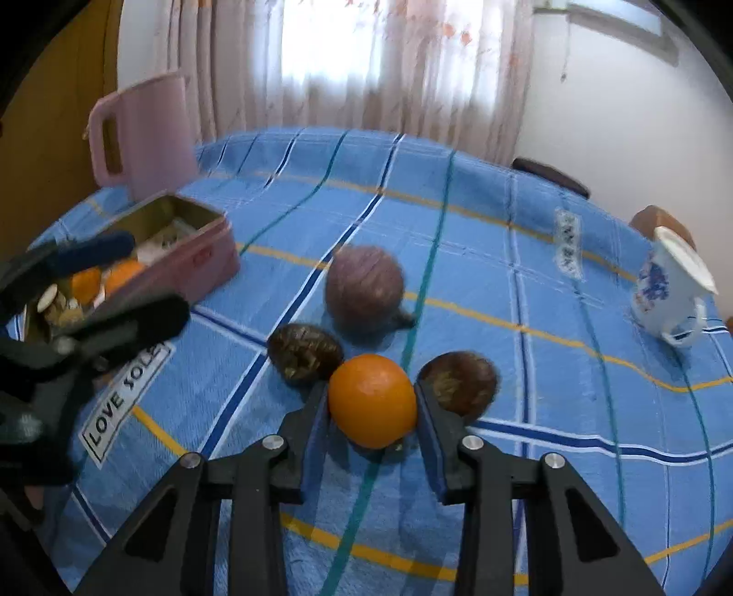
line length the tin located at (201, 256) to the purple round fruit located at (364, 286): 12.0 centimetres.
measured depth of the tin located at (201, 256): 16.8 centimetres.
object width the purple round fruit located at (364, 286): 4.5 centimetres.
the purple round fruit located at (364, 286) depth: 14.3 centimetres.
